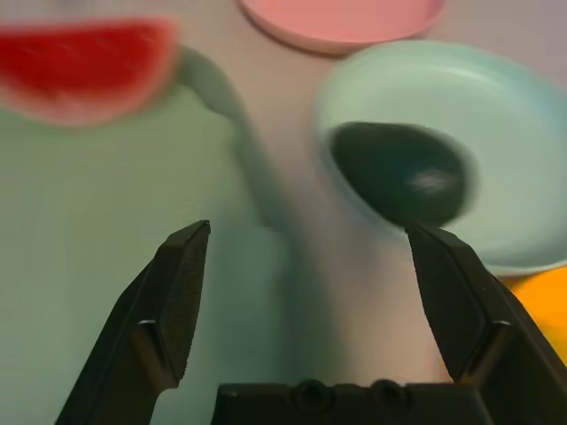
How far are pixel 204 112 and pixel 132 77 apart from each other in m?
0.054

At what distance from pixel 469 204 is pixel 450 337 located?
0.485ft

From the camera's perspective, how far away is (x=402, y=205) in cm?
19.9

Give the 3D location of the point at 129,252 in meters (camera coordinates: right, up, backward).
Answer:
(-0.084, -0.023, -0.196)

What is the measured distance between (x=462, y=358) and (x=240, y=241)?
0.137 meters

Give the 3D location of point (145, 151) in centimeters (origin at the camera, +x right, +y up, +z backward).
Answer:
(-8.9, 4.0, -23.3)

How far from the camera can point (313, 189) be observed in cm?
22.3

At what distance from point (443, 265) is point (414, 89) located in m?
0.210

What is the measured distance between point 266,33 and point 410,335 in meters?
0.267

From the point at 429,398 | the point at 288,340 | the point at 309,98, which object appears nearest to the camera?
the point at 429,398

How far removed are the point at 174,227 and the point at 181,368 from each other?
120 millimetres

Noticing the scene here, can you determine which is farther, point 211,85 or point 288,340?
point 211,85

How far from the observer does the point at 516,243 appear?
0.202m

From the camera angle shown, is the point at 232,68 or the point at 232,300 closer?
the point at 232,300

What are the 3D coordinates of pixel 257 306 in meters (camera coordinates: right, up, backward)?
(-0.011, -0.050, -0.183)

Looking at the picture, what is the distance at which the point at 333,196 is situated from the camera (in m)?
0.221

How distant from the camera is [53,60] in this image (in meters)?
0.227

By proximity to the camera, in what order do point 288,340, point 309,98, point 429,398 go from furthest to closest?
1. point 309,98
2. point 288,340
3. point 429,398

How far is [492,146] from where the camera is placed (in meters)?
0.241

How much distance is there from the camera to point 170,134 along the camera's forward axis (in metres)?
0.242

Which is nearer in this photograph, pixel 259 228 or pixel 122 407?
pixel 122 407

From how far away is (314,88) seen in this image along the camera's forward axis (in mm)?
271

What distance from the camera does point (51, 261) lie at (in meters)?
0.189
